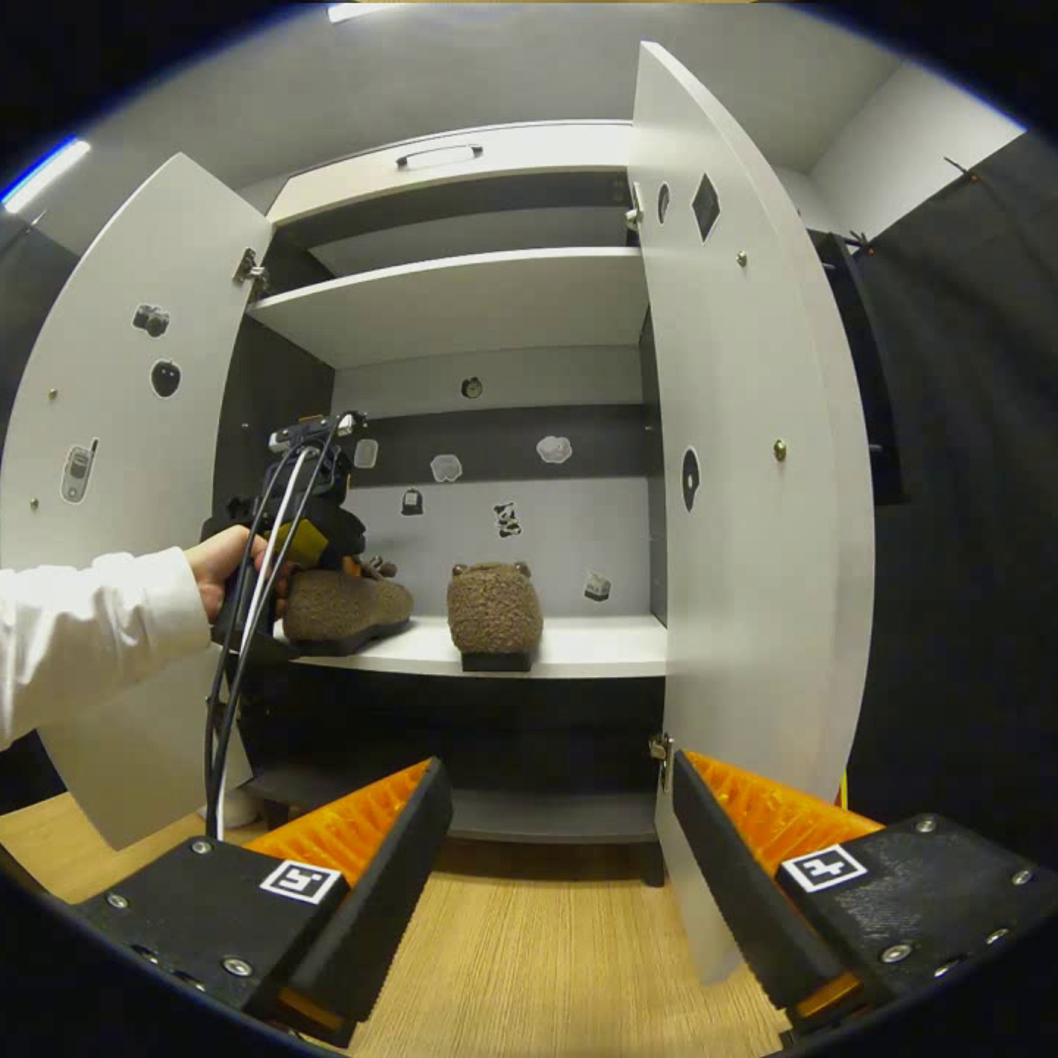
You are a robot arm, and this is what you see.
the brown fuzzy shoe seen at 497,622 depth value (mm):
362
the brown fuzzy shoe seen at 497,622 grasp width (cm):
7.7
